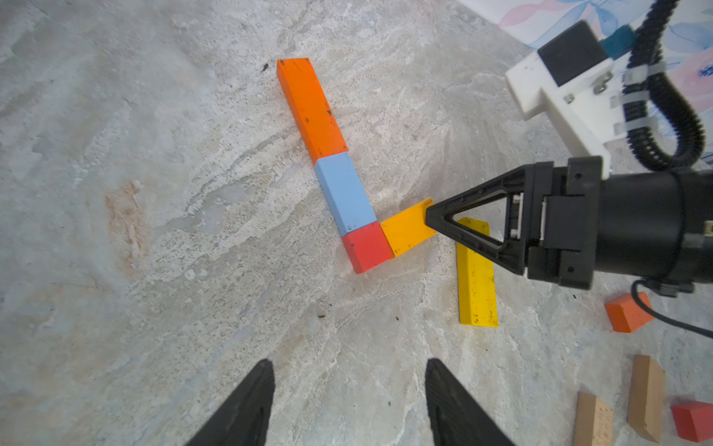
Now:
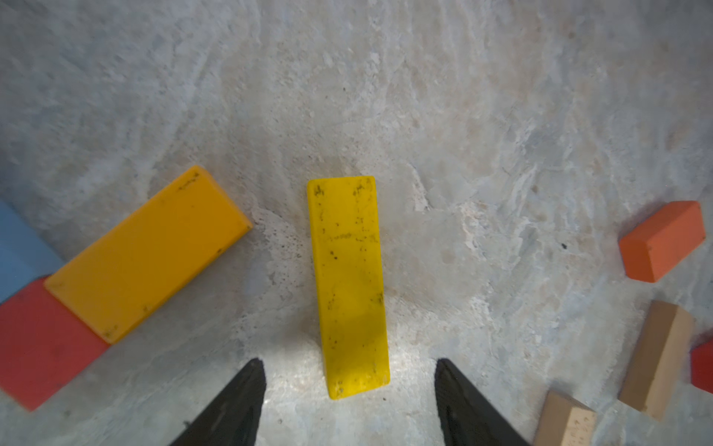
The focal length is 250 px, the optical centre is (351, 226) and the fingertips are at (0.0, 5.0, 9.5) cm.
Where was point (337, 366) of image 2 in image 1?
[475, 306]
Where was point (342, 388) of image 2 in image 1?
[477, 319]
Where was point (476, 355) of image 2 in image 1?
[533, 344]
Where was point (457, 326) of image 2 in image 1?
[522, 321]
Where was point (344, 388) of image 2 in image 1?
[478, 320]
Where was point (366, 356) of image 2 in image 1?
[488, 307]
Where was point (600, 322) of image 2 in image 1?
[604, 355]
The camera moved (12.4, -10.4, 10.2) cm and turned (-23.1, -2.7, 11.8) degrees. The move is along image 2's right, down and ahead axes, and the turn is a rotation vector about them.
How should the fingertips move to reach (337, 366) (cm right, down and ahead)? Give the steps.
In image 1: (475, 306)
Lens distortion: small
With the camera's turn undone = (475, 306) rotated by (23.1, 2.7, -11.8) degrees = (490, 176)
Parallax in y = 176 - 366 = -190 px
Pixels from centre = 176 - 226 = -50 px
Depth = (focal length * move down - pixels from centre * move ahead) / parallax = (250 * (-10.4) - (-50) * 10.2) / (-190) = (-2600 - (-510)) / (-190) = -2090 / (-190) = 11.0 cm
Right of the camera ~ -0.6 cm
Down from the camera ~ 5.8 cm
From the fingertips = (right, down, depth) - fingertips = (-0.6, 5.8, 11.0) - (0.0, 5.0, 9.5) = (-0.6, 0.8, 1.5) cm
Would closing now pinch that exact spot? maybe
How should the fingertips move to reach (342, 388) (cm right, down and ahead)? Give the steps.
In image 1: (477, 319)
Lens distortion: small
With the camera's turn undone = (477, 319) rotated by (23.1, 2.7, -11.8) degrees = (492, 188)
Parallax in y = 188 - 388 = -200 px
Pixels from centre = 188 - 226 = -38 px
Depth = (focal length * move down - pixels from centre * move ahead) / parallax = (250 * (-10.4) - (-38) * 10.2) / (-200) = (-2600 - (-387.6)) / (-200) = -2212.4 / (-200) = 11.1 cm
Right of the camera ~ -0.4 cm
Down from the camera ~ 6.7 cm
From the fingertips = (right, down, depth) - fingertips = (-0.4, 6.7, 11.1) - (0.0, 5.0, 9.5) = (-0.4, 1.7, 1.6) cm
Would closing now pinch that exact spot? no
